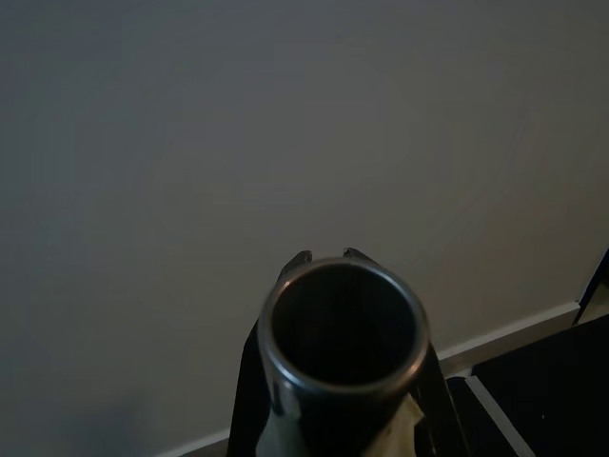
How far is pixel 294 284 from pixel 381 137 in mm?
394

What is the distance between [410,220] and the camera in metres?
0.515

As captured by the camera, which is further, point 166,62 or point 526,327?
point 526,327

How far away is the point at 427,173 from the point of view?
1.581 ft

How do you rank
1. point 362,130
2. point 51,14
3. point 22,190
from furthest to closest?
point 362,130 → point 22,190 → point 51,14

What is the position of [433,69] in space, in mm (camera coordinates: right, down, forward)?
(139, -172, 408)

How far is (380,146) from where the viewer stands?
438 mm

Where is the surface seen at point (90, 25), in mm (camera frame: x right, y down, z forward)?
(-165, -159, 294)

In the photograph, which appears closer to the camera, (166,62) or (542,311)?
(166,62)

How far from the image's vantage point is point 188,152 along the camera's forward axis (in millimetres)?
374

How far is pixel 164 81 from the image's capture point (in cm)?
33.2

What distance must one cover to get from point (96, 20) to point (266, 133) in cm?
16.8

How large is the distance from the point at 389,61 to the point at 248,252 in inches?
10.28

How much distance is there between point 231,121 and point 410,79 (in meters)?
0.195

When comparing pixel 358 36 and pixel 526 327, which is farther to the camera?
pixel 526 327

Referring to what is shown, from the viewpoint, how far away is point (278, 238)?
1.518ft

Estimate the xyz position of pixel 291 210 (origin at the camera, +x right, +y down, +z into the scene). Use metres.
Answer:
(-0.014, -0.022, 0.447)

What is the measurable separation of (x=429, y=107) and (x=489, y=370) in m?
0.645

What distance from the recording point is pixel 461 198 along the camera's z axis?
524 mm

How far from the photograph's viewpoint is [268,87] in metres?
0.363

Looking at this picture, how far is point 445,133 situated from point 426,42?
11.3cm

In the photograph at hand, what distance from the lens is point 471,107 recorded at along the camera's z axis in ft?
1.471

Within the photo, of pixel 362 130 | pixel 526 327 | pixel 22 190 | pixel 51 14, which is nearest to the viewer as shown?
pixel 51 14
